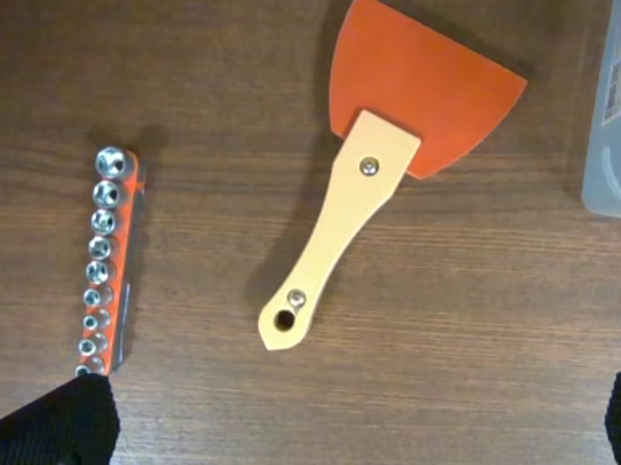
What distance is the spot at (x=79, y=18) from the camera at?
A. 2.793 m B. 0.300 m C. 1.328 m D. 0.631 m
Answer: B
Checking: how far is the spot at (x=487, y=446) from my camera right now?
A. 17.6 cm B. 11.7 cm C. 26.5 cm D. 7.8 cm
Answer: C
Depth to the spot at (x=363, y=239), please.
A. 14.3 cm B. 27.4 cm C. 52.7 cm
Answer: B
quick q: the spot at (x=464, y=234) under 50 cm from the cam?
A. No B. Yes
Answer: B
